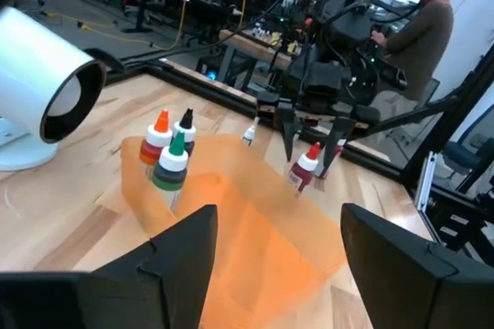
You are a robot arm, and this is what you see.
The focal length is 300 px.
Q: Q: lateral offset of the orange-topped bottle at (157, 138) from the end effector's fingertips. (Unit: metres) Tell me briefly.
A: I'd say 0.12 m to the left.
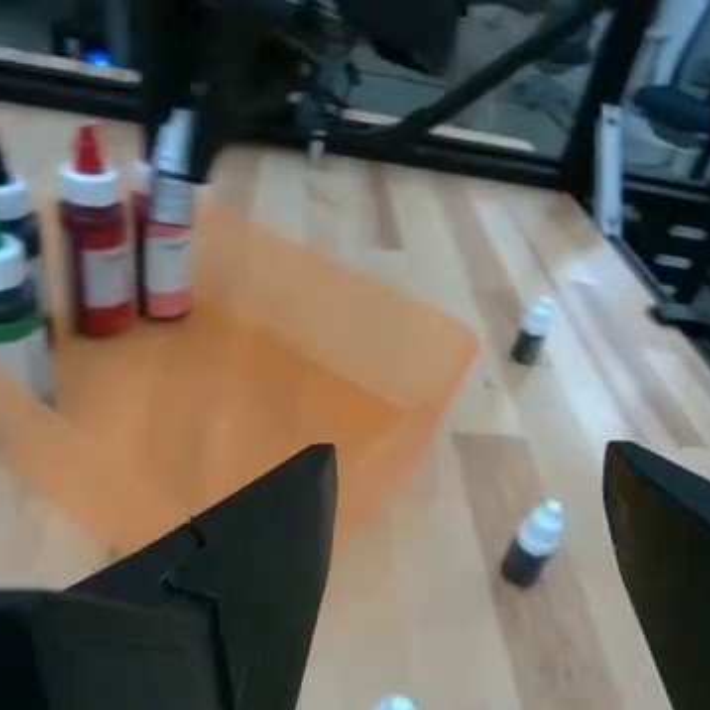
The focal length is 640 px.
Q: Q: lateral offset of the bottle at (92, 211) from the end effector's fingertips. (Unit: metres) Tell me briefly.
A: I'd say 0.18 m to the left.
